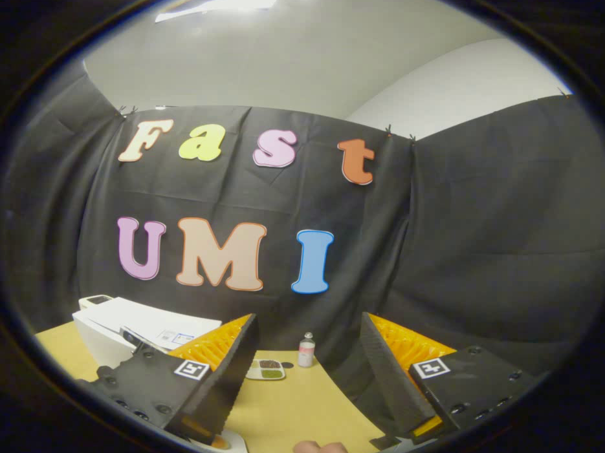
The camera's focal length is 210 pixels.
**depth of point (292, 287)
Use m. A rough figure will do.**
Around 0.80 m.

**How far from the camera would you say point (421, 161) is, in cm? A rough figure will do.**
Around 86 cm.

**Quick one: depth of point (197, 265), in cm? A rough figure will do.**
Around 73 cm.

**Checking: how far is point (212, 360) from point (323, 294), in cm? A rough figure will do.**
Around 80 cm.

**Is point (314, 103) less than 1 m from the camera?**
No.

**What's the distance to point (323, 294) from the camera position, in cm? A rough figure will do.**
Around 83 cm.

